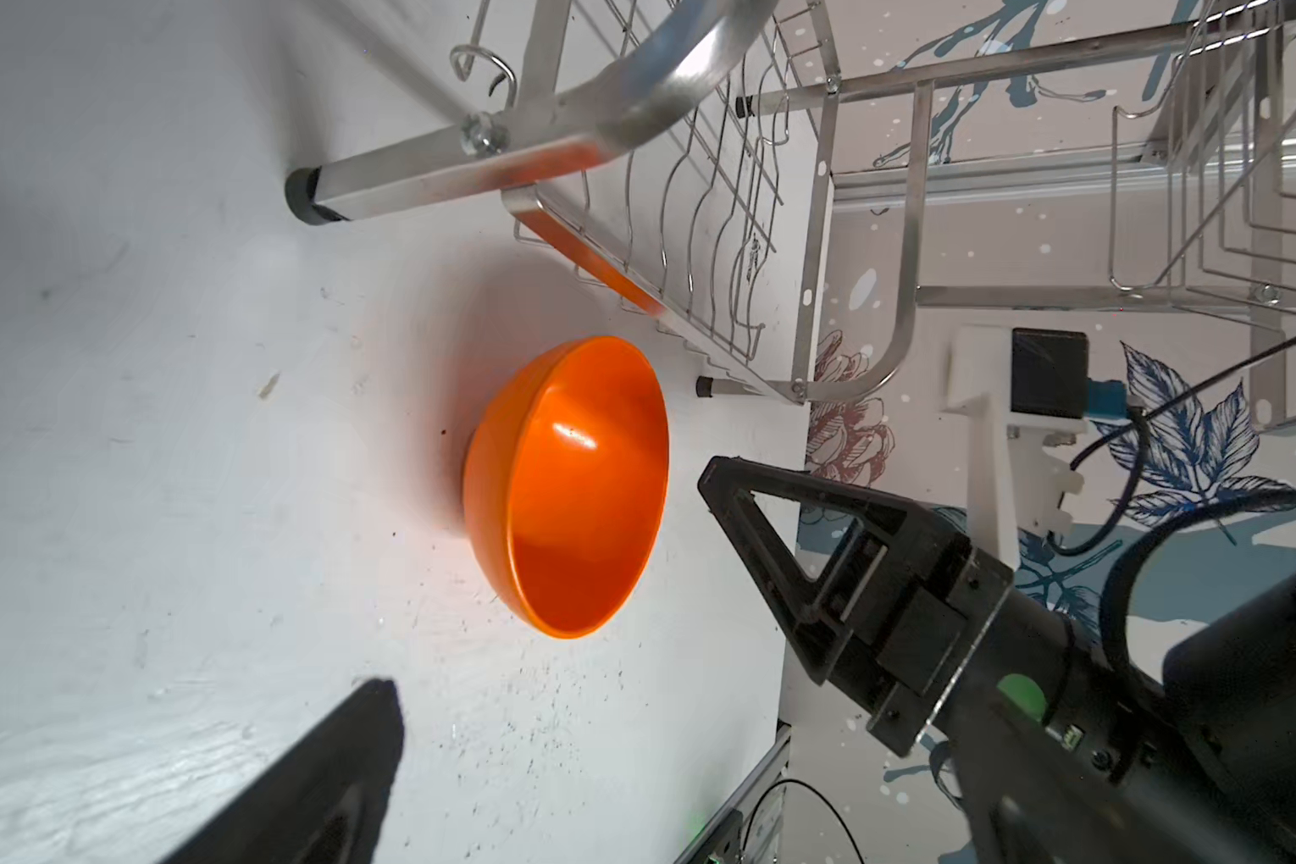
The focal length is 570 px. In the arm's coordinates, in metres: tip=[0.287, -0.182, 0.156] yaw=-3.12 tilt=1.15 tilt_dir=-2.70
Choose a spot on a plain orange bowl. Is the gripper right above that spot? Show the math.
Plain orange bowl: at (566, 475)
Spot straight below the gripper: (193, 555)
Offset right in the image ~ 0.136 m
Offset up in the image ~ -0.007 m (measured in the arm's xy plane; from this camera angle, the point appears above the landing spot)
Image right, in the arm's axes = (cos(yaw), sin(yaw)) = (cos(-3.12), sin(-3.12)) = (-1.000, -0.022)
Image up, in the arm's axes = (-sin(yaw), cos(yaw)) = (0.022, -1.000)
Move = offset right * image right + offset up * image up = 0.136 * (-1.000, -0.022) + (-0.007) * (0.022, -1.000) = (-0.136, 0.004) m
Target = tip + move = (0.287, -0.182) + (-0.136, 0.004) = (0.151, -0.178) m
Length of the move = sqrt((-0.136)**2 + 0.004**2) = 0.136 m
Lined up (within 0.02 m)? 0.136 >= 0.02, so no
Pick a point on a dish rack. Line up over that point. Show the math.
Dish rack: at (701, 238)
Spot straight below the gripper: (193, 555)
Offset right in the image ~ 0.330 m
Offset up in the image ~ 0.121 m
Image right, in the arm's axes = (cos(yaw), sin(yaw)) = (cos(-3.12), sin(-3.12)) = (-1.000, -0.022)
Image up, in the arm's axes = (-sin(yaw), cos(yaw)) = (0.022, -1.000)
Move = offset right * image right + offset up * image up = 0.330 * (-1.000, -0.022) + 0.121 * (0.022, -1.000) = (-0.327, -0.128) m
Target = tip + move = (0.287, -0.182) + (-0.327, -0.128) = (-0.040, -0.310) m
Length of the move = sqrt((-0.327)**2 + (-0.128)**2) = 0.351 m
Already lined up (within 0.02 m)? 0.351 >= 0.02, so no
